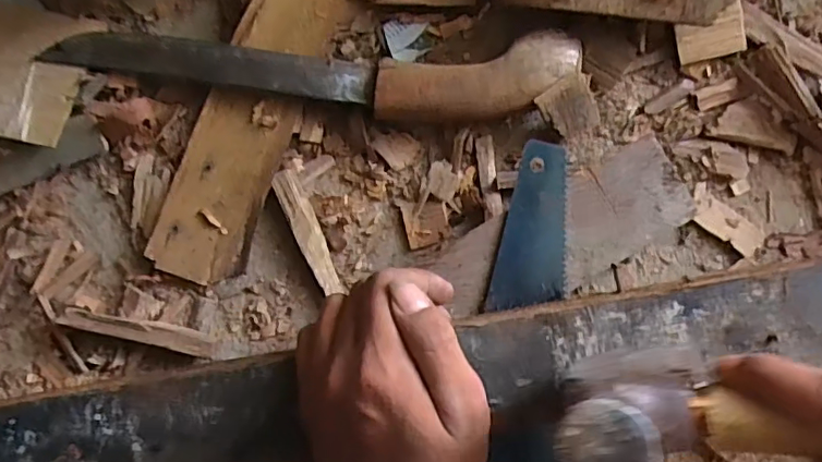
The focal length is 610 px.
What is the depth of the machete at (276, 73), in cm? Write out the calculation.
Endpoints: (37, 60), (583, 53)
Physical span ≈ 36.5 cm
Span in the image = √((583 − 37)² + (60 − 53)²) = 546 px
Distance = focal length × physical span / span in the image = 610 × 36.5 / 546 = 40.8 cm
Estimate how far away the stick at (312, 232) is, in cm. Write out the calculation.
Endpoints: (281, 170), (335, 294)
Physical span ≈ 9.1 cm
Span in the image = √((335 − 281)² + (294 − 170)²) = 135 px
Distance = focal length × physical span / span in the image = 610 × 9.1 / 135 = 41.1 cm
